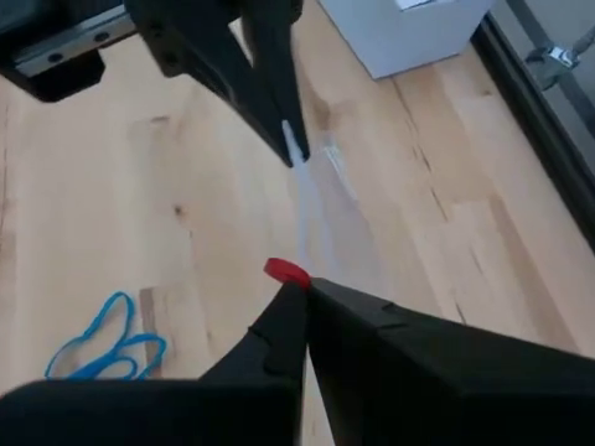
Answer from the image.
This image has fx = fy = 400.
- What's the straight distance from the surface at (x=371, y=376) over to the surface at (x=408, y=157)?
- 322 millimetres
- Which is closest to the camera between the surface at (x=433, y=84) and the surface at (x=249, y=112)?
- The surface at (x=249, y=112)
- Where along the depth axis is the surface at (x=129, y=66), counting from the camera?
- 376 millimetres
